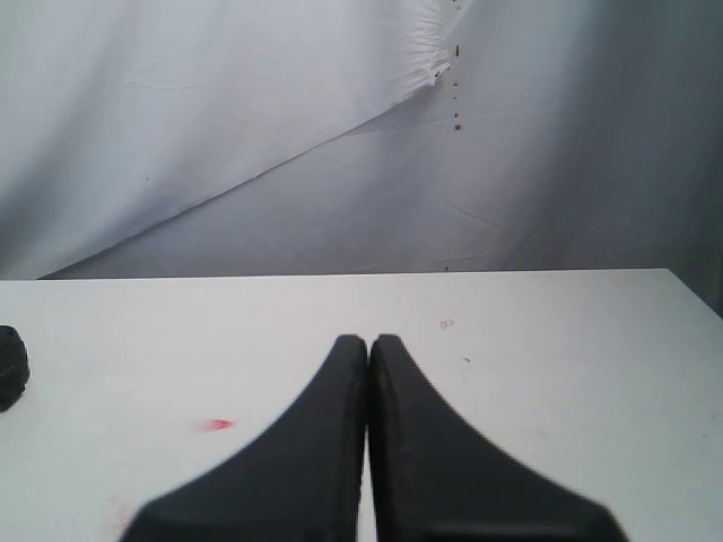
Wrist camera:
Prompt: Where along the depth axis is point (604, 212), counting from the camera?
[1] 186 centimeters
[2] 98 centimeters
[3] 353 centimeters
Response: 2

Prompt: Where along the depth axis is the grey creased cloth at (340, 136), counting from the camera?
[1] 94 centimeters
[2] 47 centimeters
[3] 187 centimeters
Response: 1

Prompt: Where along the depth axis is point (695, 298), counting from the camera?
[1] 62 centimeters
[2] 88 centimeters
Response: 1

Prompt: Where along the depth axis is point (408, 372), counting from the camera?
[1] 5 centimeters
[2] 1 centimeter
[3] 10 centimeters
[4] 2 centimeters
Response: 3

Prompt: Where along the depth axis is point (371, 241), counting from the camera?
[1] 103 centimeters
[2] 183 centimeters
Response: 1

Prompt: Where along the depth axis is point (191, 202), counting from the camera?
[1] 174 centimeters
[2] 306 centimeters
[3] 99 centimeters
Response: 3

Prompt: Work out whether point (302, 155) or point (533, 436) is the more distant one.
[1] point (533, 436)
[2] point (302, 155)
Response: 2

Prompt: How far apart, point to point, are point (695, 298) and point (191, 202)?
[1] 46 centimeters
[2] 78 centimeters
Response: 2

